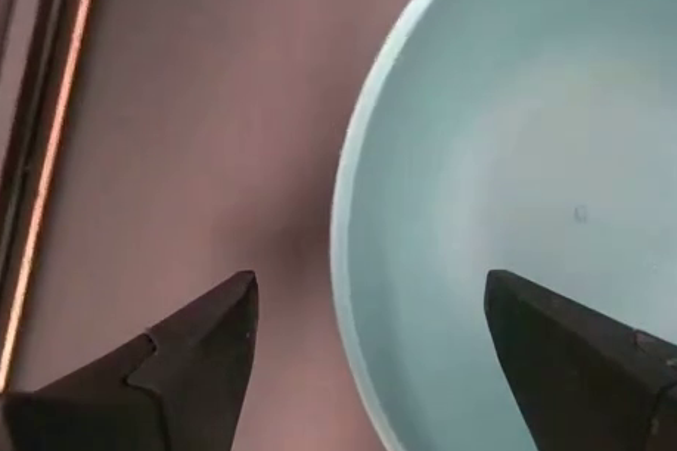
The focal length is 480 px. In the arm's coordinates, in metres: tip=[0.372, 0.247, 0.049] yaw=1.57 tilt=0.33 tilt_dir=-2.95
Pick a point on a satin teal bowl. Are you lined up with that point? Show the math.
Satin teal bowl: at (573, 151)
Where the gripper would land: (376, 296)
Offset right in the picture ≈ 0.060 m
Offset up in the picture ≈ 0.037 m
Picture right, in the arm's axes = (cos(yaw), sin(yaw)) = (cos(1.57), sin(1.57)) = (0.001, 1.000)
Picture up, in the arm's axes = (-sin(yaw), cos(yaw)) = (-1.000, 0.001)
Move = offset right · picture right + offset up · picture up = 0.060 · (0.001, 1.000) + 0.037 · (-1.000, 0.001) = (-0.037, 0.060) m
Goal = tip + move = (0.372, 0.247) + (-0.037, 0.060) = (0.335, 0.307) m
Length of the move = √((-0.037)² + 0.060²) = 0.070 m
Lined up (within 0.02 m)? 0.070 ≥ 0.02, so no
